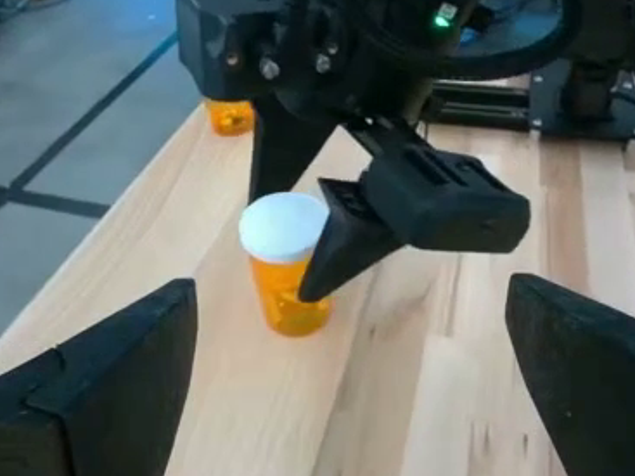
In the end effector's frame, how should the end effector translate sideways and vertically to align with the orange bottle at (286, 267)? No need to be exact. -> The sideways and vertical offset from the gripper's axis to the orange bottle at (286, 267) is 2cm to the left and 6cm down.
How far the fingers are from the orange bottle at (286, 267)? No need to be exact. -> The distance separating the orange bottle at (286, 267) from the fingertips is 16cm.
